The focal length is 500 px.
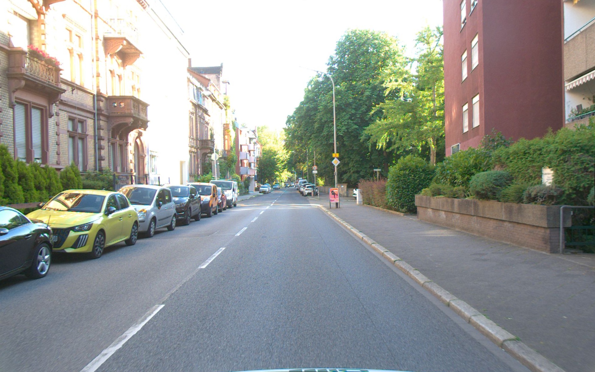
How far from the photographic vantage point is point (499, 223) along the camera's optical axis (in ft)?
40.6

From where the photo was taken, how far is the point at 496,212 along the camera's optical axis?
40.5 feet

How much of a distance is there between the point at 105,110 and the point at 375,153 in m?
35.3

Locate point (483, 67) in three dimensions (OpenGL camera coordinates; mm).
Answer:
(8290, 5054, -22940)

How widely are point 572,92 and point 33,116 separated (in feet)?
66.6

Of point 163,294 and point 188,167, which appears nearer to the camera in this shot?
point 163,294

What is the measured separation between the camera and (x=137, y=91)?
109 ft

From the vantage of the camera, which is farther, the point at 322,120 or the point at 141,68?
the point at 322,120

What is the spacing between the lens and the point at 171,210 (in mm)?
18009

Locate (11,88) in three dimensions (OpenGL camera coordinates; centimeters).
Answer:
(-1006, 311, -1728)

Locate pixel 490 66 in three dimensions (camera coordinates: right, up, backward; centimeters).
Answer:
(857, 504, -2279)

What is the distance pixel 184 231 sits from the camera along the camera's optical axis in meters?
17.7

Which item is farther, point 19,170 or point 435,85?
point 435,85

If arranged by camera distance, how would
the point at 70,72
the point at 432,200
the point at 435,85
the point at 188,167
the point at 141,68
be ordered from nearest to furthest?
1. the point at 432,200
2. the point at 70,72
3. the point at 141,68
4. the point at 435,85
5. the point at 188,167

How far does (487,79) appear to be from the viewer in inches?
900

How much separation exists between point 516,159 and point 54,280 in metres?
10.2

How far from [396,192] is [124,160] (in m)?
16.2

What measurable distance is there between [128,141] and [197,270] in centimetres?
2255

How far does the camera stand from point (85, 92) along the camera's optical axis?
24450mm

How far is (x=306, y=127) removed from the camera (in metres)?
58.6

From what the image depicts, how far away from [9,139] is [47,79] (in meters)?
3.56

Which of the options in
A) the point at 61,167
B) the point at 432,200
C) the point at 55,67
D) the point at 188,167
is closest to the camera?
the point at 432,200

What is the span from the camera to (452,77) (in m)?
32.1
